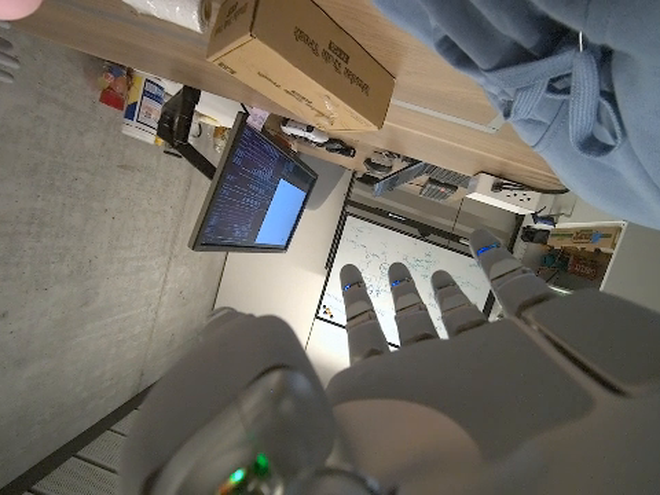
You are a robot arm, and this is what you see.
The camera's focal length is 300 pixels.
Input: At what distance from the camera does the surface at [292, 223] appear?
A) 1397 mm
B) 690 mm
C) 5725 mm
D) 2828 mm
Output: A) 1397 mm
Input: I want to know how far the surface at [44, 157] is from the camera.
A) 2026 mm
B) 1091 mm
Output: B) 1091 mm
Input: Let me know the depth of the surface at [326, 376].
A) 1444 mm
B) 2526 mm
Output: B) 2526 mm
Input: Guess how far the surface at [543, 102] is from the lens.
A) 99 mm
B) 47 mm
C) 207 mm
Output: C) 207 mm
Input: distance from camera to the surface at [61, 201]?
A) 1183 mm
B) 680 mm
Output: A) 1183 mm
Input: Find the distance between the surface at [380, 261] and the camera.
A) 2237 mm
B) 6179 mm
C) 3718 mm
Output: A) 2237 mm
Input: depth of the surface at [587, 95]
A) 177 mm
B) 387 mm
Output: A) 177 mm
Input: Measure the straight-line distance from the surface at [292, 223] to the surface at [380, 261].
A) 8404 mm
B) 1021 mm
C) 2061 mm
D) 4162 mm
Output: B) 1021 mm
